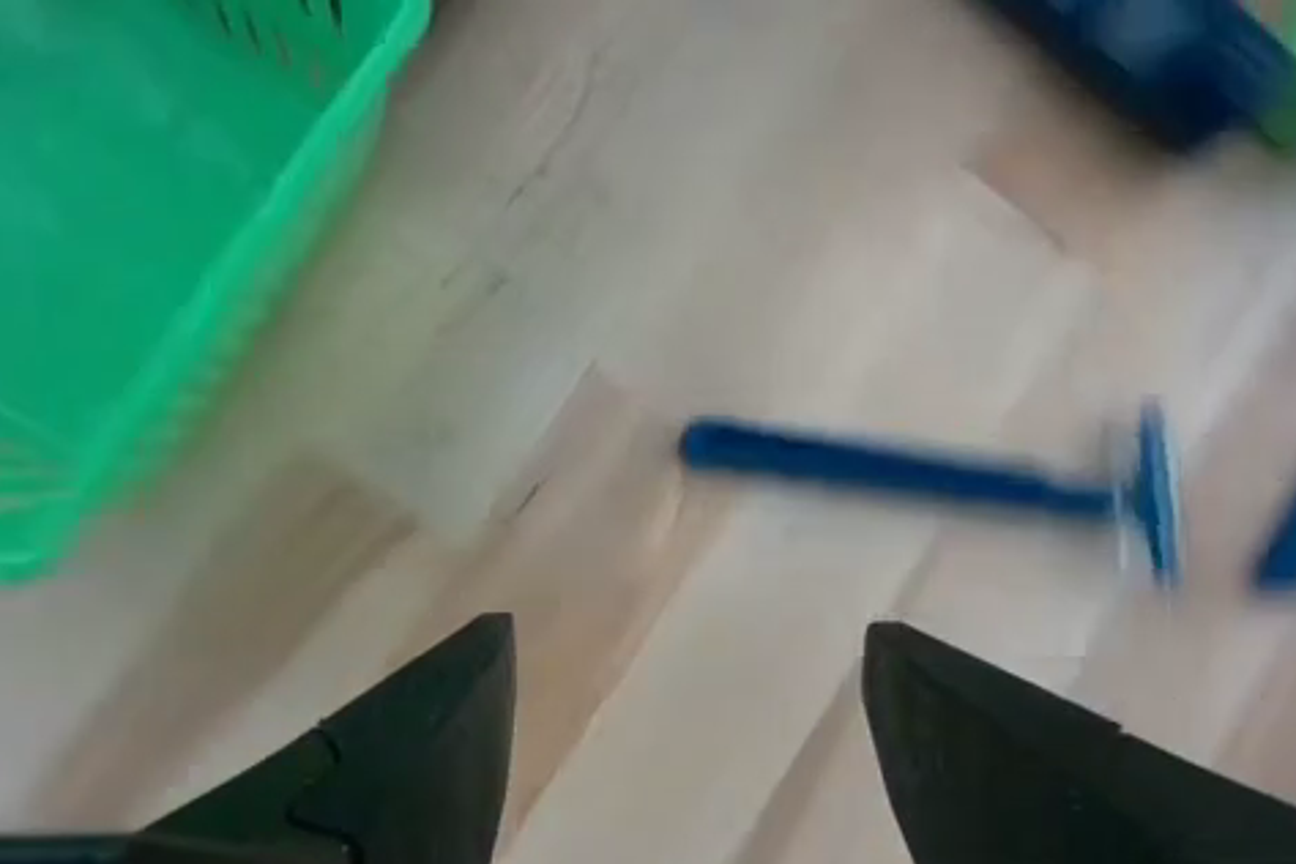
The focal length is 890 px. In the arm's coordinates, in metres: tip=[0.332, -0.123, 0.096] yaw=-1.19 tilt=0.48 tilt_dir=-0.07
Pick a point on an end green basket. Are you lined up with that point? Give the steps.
End green basket: pixel (42, 176)
Where the gripper would land: (573, 620)
Offset right in the image ≈ -0.108 m
Offset up in the image ≈ 0.091 m
Image right, in the arm's axes = (cos(yaw), sin(yaw)) = (cos(-1.19), sin(-1.19)) = (0.372, -0.928)
Image up, in the arm's axes = (-sin(yaw), cos(yaw)) = (0.928, 0.372)
Move = offset right * image right + offset up * image up = -0.108 * (0.372, -0.928) + 0.091 * (0.928, 0.372) = (0.044, 0.134) m
New position = tip + move = (0.332, -0.123) + (0.044, 0.134) = (0.376, 0.011) m
Length of the move = sqrt(0.044^2 + 0.134^2) = 0.141 m
Lined up (within 0.02 m)? 0.141 >= 0.02, so no
